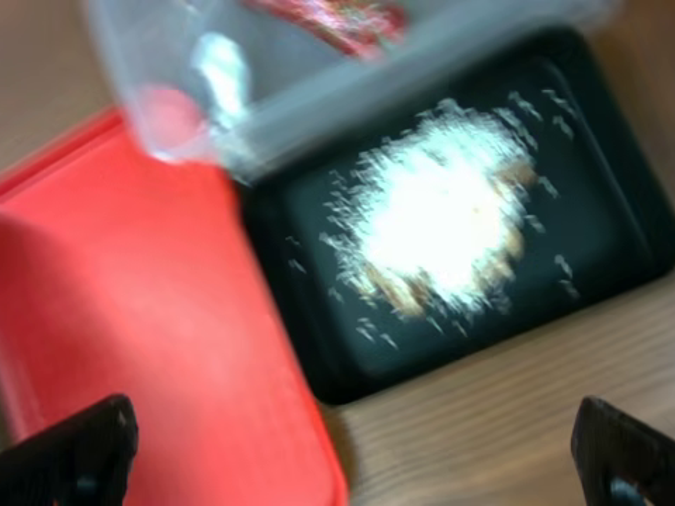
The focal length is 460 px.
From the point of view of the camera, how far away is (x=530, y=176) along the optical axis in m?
0.328

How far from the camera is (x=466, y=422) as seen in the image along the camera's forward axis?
0.345 metres

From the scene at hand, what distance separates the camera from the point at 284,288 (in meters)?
0.367

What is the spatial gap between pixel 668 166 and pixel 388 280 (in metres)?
0.213

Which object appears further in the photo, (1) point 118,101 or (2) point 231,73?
(1) point 118,101

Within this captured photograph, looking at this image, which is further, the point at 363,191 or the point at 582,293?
the point at 363,191

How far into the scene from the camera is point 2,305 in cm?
47.0

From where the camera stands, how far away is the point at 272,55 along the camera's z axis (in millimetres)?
385

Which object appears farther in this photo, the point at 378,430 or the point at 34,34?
the point at 34,34

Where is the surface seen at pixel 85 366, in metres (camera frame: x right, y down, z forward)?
(-0.240, 0.108, 0.442)

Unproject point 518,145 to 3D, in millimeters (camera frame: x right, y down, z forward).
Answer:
(134, -79, 330)

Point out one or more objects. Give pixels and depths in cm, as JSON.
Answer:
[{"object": "red tray", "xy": [120, 323], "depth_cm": 43.0}, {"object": "black tray", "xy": [612, 197], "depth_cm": 31.3}]

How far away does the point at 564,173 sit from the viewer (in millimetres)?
322

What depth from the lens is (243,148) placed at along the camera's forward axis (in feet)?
1.094

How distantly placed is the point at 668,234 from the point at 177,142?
331 mm

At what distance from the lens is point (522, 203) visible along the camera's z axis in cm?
32.9

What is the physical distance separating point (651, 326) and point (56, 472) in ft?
1.168

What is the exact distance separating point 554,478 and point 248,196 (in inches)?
12.24
